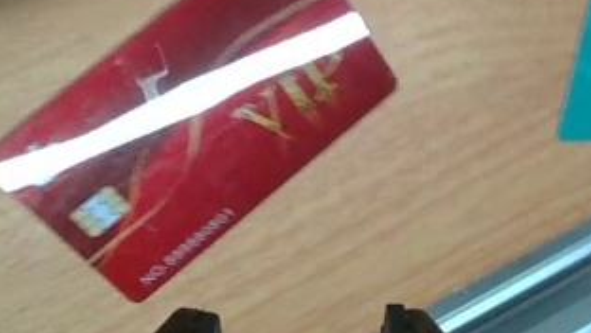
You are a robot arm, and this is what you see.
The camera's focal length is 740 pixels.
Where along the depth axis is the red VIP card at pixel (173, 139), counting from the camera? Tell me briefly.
Measured from the camera, the red VIP card at pixel (173, 139) is 6.6 inches away.
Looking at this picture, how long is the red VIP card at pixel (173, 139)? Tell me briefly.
Physically, the red VIP card at pixel (173, 139) is about 3.3 inches in length.
